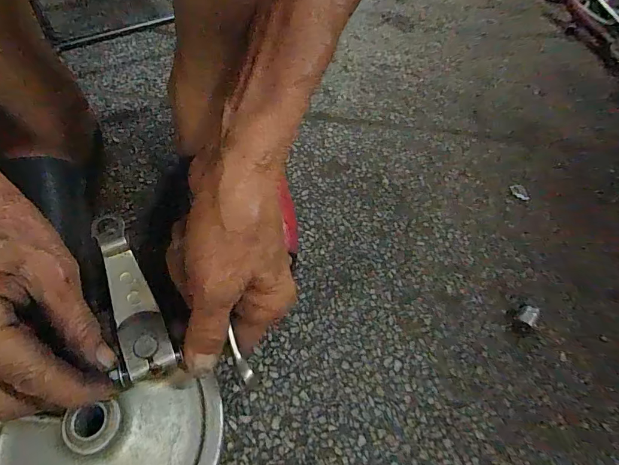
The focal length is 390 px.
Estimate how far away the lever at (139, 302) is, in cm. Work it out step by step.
Opposite edges: (94, 220), (159, 376)
True span ≈ 9.8 cm
Apparent span = sqrt((159 - 94)^2 + (376 - 220)^2) = 169 px
Distance = focal length * true span / apparent span = 390 * 9.8 / 169 = 22.6 cm
